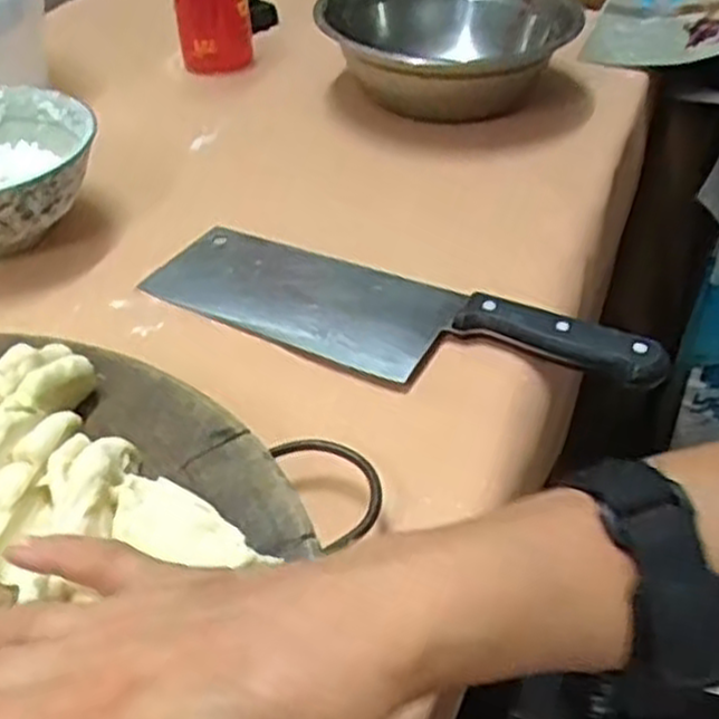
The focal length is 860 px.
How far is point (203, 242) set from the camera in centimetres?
54.4

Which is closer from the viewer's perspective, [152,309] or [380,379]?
[380,379]

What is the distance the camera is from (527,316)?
0.460 meters

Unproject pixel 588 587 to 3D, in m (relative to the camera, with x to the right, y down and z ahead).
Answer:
(0.065, 0.064, 0.242)

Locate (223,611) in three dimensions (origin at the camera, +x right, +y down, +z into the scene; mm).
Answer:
(-37, 69, 238)

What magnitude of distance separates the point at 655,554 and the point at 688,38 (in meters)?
0.675

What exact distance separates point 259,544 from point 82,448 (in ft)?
0.264

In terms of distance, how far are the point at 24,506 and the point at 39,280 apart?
232mm

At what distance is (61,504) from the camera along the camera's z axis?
0.313 meters

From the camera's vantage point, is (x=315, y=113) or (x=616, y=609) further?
(x=315, y=113)

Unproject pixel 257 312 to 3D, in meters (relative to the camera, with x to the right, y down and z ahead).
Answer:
(-0.057, -0.027, 0.487)

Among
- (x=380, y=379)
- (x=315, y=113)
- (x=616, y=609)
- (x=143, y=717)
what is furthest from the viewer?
(x=315, y=113)

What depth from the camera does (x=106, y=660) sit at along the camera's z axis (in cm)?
22.8

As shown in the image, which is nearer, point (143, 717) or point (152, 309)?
point (143, 717)

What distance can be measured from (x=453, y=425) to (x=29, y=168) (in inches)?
13.67

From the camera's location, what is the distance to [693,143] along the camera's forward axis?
34.49 inches

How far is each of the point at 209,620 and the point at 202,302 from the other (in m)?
0.288

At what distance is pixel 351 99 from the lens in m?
0.689

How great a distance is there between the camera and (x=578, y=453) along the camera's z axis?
989 millimetres

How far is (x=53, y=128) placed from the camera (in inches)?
22.76

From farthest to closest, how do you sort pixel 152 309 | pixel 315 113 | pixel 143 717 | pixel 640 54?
pixel 640 54, pixel 315 113, pixel 152 309, pixel 143 717

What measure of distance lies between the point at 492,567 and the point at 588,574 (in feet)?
0.095

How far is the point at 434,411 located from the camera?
1.399 ft
